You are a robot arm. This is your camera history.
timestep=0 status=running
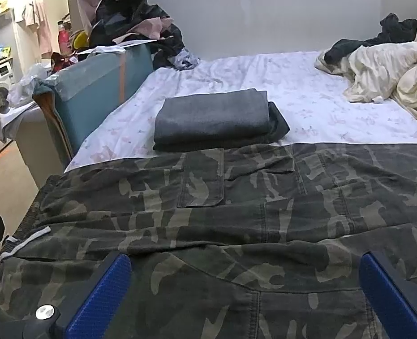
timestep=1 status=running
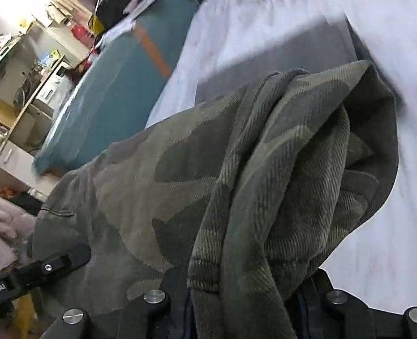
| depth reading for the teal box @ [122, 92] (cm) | 62 |
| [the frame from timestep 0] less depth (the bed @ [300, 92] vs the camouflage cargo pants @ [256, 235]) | camouflage cargo pants |
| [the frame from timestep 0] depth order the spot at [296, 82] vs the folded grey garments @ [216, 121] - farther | spot at [296, 82] |
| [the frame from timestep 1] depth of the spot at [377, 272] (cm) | 21 |
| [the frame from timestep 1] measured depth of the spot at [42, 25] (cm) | 224 |
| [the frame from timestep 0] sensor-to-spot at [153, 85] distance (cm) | 113 |
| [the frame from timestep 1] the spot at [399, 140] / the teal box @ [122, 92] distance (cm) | 58 |
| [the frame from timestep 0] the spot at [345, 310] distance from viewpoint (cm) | 25 |
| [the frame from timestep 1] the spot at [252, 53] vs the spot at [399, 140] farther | spot at [252, 53] |
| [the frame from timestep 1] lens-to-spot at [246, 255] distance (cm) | 7 |
